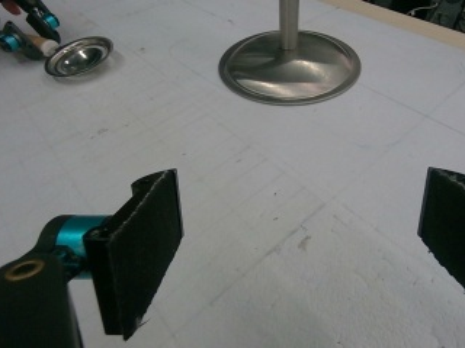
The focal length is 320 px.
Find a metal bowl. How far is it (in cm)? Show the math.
Pixel: (77, 57)
Edges: (45, 68), (112, 45)
Size in the image = sqrt((112 - 45)^2 + (68 - 45)^2) = 71 px
True size: about 7.2 cm
Distance = focal length * true size / size in the image = 320 * 7.2 / 71 = 32.5 cm
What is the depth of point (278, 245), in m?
0.19
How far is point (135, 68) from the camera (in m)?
0.34
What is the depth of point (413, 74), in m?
0.31
